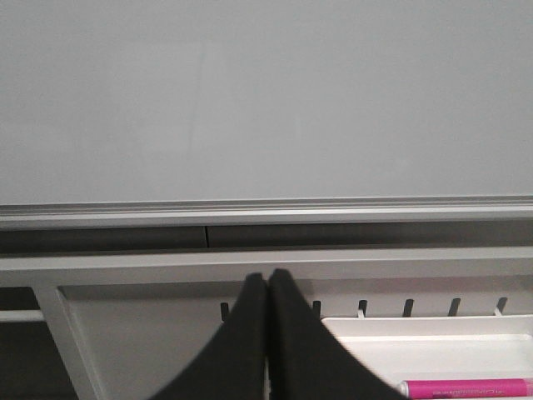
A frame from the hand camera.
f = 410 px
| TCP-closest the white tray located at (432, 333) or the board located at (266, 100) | board |
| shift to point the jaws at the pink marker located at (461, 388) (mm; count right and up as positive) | 155, -192 |
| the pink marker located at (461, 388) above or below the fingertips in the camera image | below |
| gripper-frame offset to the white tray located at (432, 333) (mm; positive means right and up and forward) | 150, -181, 203 |
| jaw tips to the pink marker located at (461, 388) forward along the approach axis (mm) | 152 |
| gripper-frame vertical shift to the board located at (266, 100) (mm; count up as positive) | 34 |
